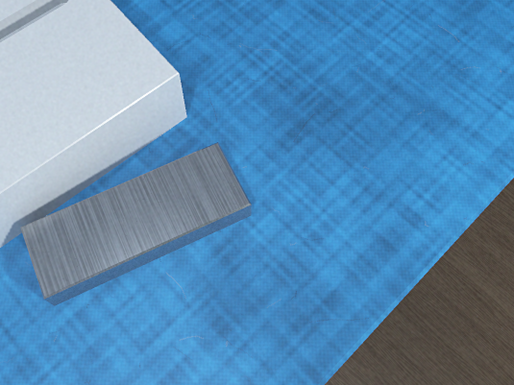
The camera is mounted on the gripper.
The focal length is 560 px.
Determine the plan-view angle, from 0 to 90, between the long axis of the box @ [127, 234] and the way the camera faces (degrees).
60
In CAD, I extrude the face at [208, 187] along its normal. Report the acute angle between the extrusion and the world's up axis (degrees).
0
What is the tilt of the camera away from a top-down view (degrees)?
22
